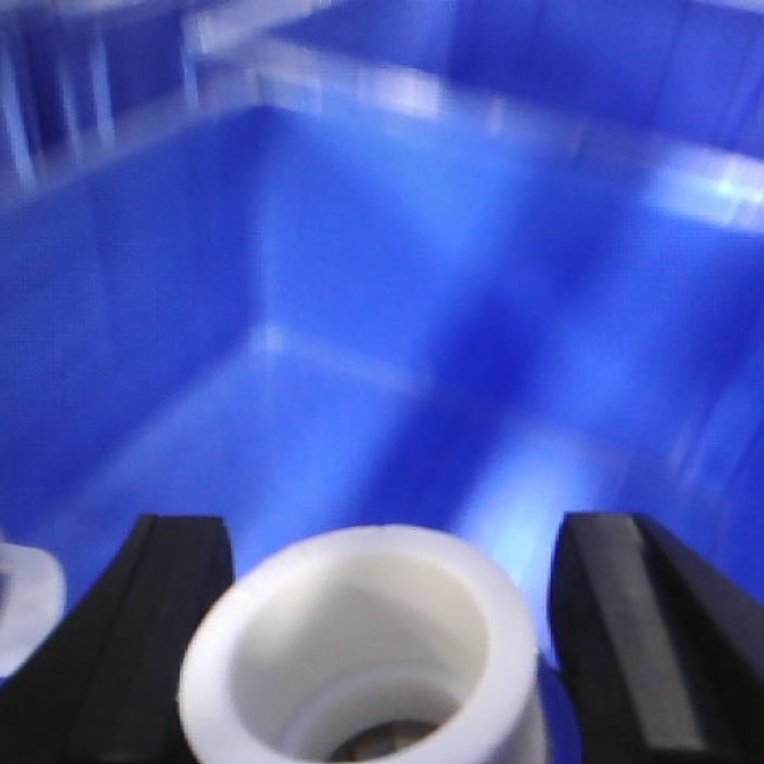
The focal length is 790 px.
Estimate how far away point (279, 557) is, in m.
0.101
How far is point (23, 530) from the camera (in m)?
0.359
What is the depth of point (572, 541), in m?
0.102
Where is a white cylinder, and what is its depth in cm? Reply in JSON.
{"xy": [368, 643], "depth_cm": 10.3}
